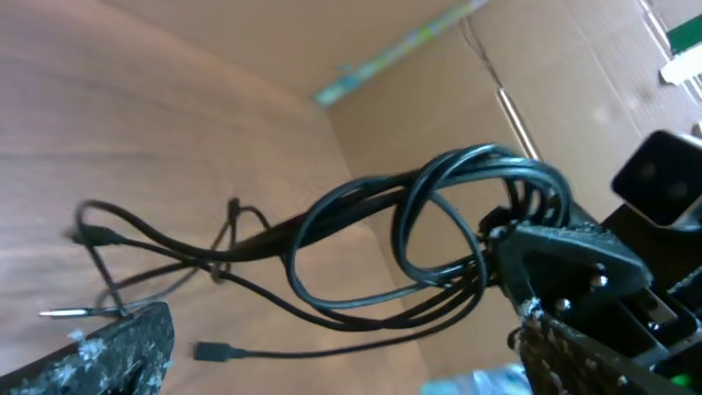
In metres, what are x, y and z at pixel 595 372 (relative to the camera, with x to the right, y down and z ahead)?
(0.047, 0.034, 0.068)

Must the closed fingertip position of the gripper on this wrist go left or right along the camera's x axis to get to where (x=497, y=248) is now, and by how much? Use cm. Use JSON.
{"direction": "right", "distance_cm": 6.9}

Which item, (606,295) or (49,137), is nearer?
(606,295)

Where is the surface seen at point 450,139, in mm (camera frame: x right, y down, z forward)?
(243, -144, 883)

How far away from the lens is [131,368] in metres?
0.078

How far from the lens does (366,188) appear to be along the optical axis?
5.25 inches

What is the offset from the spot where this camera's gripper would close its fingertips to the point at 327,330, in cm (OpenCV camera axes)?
(-4.3, 20.1, 53.5)

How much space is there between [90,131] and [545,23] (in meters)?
0.887

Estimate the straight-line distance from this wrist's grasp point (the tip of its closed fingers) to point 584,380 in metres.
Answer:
0.054

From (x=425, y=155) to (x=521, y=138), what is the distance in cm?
22.6

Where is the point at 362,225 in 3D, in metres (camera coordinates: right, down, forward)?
(0.027, 0.072, 0.931)

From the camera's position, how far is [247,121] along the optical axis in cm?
69.2

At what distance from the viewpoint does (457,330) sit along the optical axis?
86.5cm

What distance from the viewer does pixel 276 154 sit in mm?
734

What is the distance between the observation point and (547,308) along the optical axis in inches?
7.34

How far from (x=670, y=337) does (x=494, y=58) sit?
2.615 ft

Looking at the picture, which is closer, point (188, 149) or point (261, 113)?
point (188, 149)

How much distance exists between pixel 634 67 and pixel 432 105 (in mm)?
415

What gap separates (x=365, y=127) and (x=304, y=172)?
11.31 inches

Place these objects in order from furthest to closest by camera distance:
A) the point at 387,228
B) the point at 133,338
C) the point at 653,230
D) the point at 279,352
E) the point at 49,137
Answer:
the point at 387,228 → the point at 279,352 → the point at 49,137 → the point at 653,230 → the point at 133,338

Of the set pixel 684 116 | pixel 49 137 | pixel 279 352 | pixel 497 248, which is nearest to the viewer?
pixel 497 248

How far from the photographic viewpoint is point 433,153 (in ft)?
2.958

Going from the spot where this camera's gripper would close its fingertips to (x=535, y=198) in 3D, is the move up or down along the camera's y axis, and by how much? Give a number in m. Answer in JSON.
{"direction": "up", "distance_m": 0.034}

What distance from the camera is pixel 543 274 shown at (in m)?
0.179

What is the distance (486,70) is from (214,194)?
680 millimetres

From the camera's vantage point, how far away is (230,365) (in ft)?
1.458
